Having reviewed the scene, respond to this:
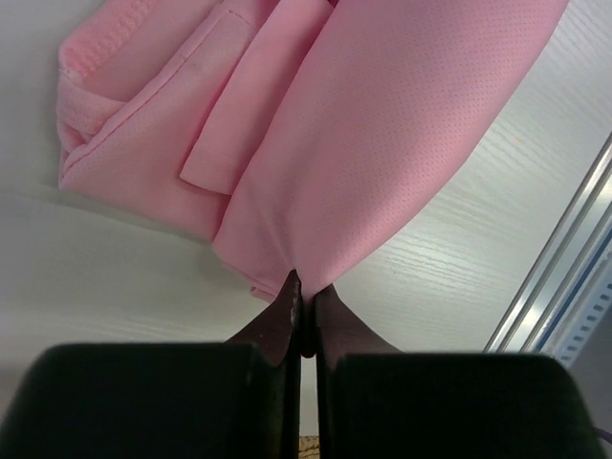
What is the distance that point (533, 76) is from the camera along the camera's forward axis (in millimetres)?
217

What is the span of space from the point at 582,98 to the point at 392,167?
0.673 ft

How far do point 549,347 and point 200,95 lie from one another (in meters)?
0.349

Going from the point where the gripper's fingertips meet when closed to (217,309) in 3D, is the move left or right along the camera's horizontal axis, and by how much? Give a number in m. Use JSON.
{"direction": "left", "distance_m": 0.046}

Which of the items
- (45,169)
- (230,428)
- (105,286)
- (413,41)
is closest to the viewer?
(230,428)

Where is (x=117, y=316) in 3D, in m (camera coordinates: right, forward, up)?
(-0.090, 0.173, -0.040)

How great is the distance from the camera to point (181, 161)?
15.5cm

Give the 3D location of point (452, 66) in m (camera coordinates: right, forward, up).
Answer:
(0.043, 0.113, 0.050)

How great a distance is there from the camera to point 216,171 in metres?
0.160

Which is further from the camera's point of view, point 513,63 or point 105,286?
point 105,286

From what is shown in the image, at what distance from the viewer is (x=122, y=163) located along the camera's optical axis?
144mm

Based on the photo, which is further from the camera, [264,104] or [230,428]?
[264,104]

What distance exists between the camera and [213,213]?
16.9 cm

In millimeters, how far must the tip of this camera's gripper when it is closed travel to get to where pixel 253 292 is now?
50

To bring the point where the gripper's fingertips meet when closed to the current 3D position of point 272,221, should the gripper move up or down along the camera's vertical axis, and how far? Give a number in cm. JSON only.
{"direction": "up", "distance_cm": 2.2}

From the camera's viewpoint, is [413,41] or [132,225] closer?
[413,41]

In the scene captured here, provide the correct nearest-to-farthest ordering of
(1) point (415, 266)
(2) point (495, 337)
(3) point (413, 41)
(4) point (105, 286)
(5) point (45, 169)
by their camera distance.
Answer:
(3) point (413, 41)
(5) point (45, 169)
(4) point (105, 286)
(1) point (415, 266)
(2) point (495, 337)

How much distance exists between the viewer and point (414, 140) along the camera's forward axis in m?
0.115

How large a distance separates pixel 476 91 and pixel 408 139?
0.026 meters

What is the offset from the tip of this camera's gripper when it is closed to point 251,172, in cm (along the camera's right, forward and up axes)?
(-2.2, 0.0, 4.2)

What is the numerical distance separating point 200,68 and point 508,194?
20.4 centimetres

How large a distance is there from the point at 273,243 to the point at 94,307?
0.092 m

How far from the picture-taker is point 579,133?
25.0cm

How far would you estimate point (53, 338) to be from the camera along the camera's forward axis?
6.52 inches

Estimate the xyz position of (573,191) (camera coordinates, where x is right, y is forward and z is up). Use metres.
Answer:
(0.191, 0.270, 0.029)

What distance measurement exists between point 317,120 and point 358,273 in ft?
0.371

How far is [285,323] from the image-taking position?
0.306 feet
